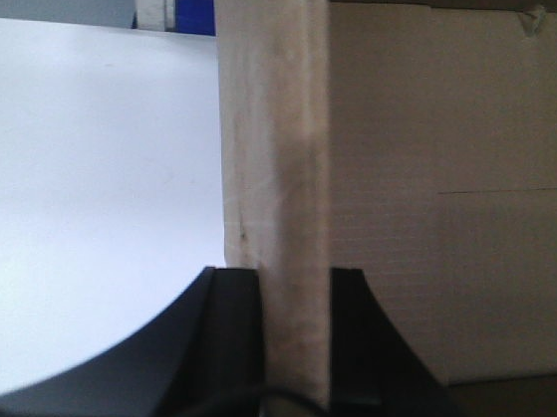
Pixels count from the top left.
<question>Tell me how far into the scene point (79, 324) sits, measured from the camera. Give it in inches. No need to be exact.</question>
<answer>19</answer>
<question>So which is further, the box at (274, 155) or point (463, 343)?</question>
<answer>point (463, 343)</answer>
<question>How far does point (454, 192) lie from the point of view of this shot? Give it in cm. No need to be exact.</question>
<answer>34</answer>
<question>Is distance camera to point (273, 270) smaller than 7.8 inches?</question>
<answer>Yep</answer>
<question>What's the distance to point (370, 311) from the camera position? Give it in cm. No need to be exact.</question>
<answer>10</answer>
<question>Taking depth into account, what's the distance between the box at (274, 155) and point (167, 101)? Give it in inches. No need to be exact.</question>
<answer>21</answer>
